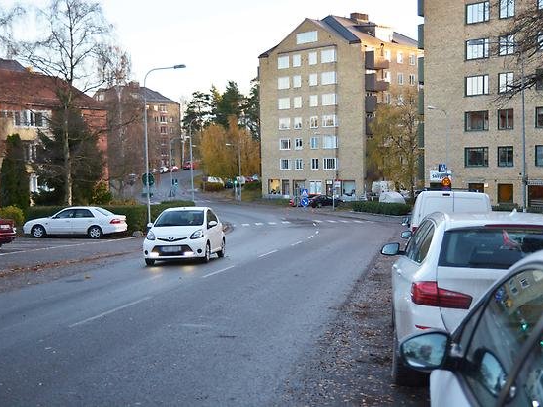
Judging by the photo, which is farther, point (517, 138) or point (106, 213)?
point (517, 138)

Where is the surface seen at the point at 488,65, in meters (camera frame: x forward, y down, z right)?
(58.47, -11.39, 17.90)

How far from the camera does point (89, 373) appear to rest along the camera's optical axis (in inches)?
275

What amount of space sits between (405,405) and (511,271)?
357 centimetres

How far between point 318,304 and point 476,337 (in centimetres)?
901

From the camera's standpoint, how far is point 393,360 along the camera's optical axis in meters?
7.08

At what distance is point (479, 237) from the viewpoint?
5884 mm

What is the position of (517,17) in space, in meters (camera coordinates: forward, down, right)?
(18.26, -4.80, 6.35)

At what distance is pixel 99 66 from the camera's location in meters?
40.7

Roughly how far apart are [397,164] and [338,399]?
203 ft

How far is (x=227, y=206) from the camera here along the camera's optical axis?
7901 centimetres

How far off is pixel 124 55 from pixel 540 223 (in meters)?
42.8

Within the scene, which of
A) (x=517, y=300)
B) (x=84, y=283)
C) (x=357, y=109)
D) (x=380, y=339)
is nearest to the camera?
(x=517, y=300)

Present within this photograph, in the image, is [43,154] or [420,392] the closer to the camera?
[420,392]

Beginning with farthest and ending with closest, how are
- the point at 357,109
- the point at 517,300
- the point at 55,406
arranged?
the point at 357,109 > the point at 55,406 > the point at 517,300

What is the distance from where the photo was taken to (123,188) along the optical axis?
193ft

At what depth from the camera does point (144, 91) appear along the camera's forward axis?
43846mm

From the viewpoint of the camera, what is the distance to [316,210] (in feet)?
232

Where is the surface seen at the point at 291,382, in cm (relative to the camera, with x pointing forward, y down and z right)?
(678, 172, 19)

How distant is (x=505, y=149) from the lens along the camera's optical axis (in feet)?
190

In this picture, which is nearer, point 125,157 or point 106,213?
point 106,213

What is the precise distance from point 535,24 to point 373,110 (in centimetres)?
6192

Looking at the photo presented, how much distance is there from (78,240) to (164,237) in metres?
14.7
